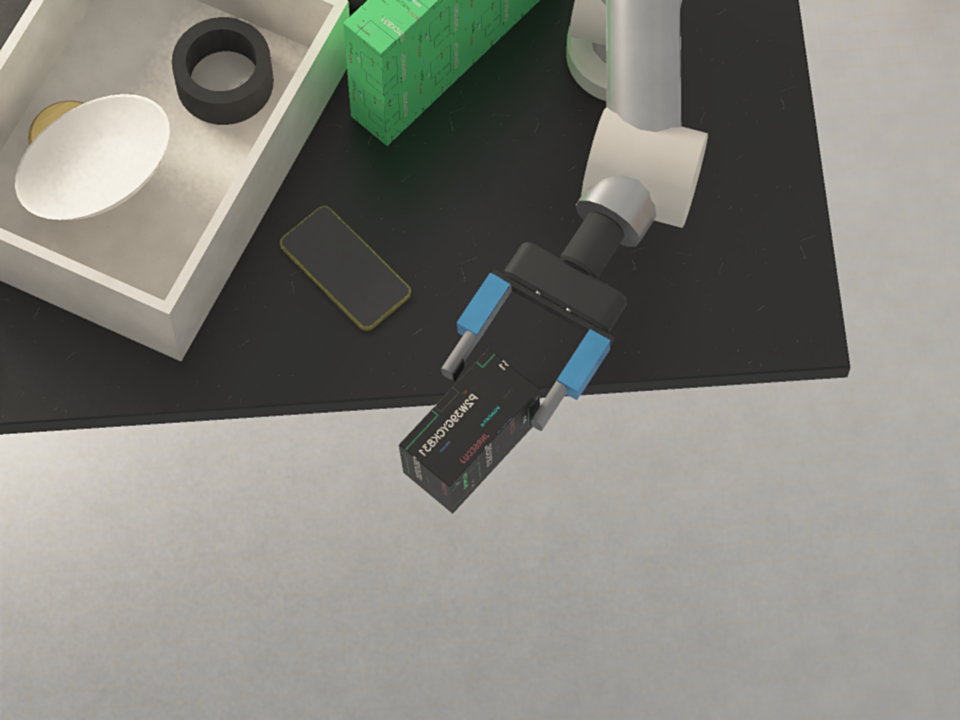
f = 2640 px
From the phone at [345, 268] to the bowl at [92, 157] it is 0.29 metres.
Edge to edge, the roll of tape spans 0.10 metres.
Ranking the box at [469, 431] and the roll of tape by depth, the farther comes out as the roll of tape.
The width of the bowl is 0.17 metres.
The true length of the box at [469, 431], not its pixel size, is 0.14 metres.
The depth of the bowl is 2.79 metres.
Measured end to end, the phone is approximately 0.14 metres.
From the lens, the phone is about 2.78 metres away.
